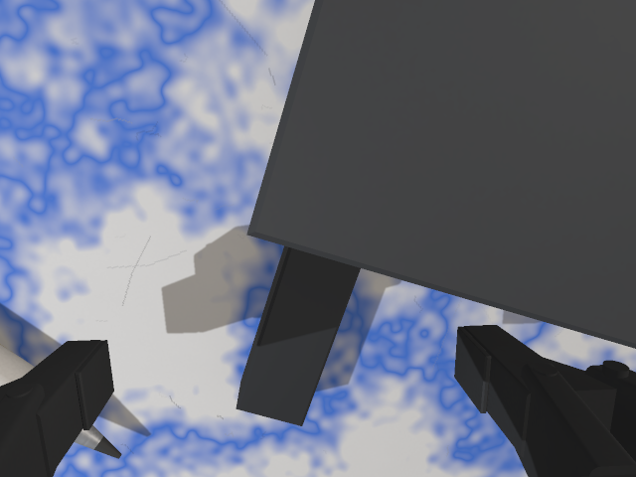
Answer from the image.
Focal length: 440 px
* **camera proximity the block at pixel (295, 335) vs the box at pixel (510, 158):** The box.
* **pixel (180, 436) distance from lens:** 14.7 centimeters.
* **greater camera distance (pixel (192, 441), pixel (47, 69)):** Pixel (192, 441).
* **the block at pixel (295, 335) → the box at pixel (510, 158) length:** 8.8 centimeters.
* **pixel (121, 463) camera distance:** 14.8 centimeters.
